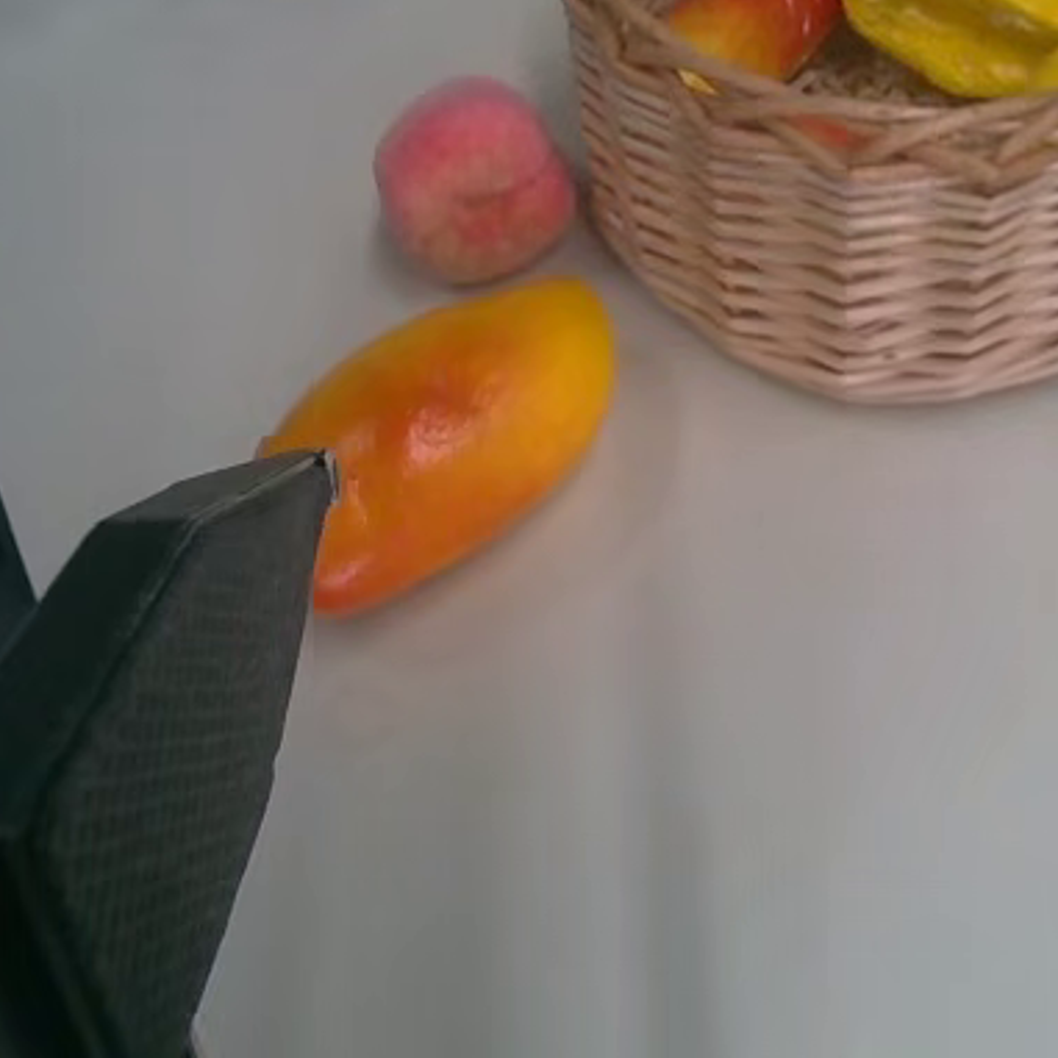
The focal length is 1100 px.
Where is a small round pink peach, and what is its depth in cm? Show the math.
Position in the image: (467, 168)
Opposite edges: (393, 235), (546, 133)
Apparent size = √((546 − 393)² + (235 − 133)²) = 184 px
Actual size ≈ 5.4 cm
Depth = focal length × actual size ÷ apparent size = 1100 × 5.4 ÷ 184 = 32.3 cm
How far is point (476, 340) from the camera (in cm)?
27.6
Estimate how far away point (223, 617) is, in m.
0.076
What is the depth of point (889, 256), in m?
0.263
